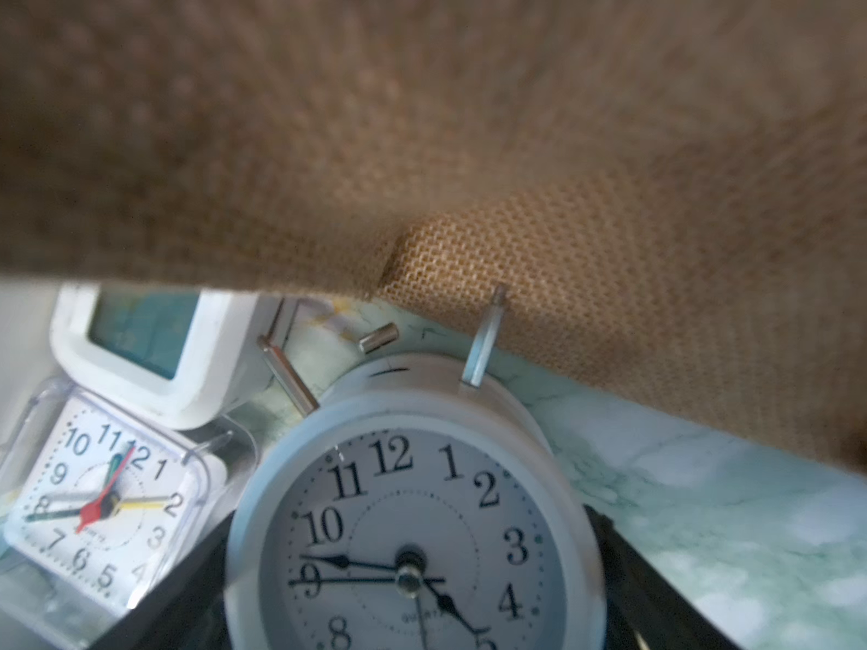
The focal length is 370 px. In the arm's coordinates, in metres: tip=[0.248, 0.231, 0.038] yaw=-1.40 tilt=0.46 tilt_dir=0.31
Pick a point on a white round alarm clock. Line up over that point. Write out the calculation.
White round alarm clock: at (397, 566)
Spot straight below the gripper: (397, 530)
Error right in the picture: about 0.001 m
Error up in the picture: about 0.002 m
Picture right, in the arm's axes = (cos(yaw), sin(yaw)) = (cos(-1.40), sin(-1.40)) = (0.170, -0.985)
Picture up, in the arm's axes = (-sin(yaw), cos(yaw)) = (0.985, 0.170)
Move = error right * picture right + error up * picture up = 0.001 * (0.170, -0.985) + 0.002 * (0.985, 0.170) = (0.002, -0.001) m
Goal = tip + move = (0.248, 0.231) + (0.002, -0.001) = (0.250, 0.230) m
Length of the move = sqrt(0.002^2 + (-0.001)^2) = 0.002 m
Lined up before moving (within 0.02 m)? 0.002 < 0.02, so yes
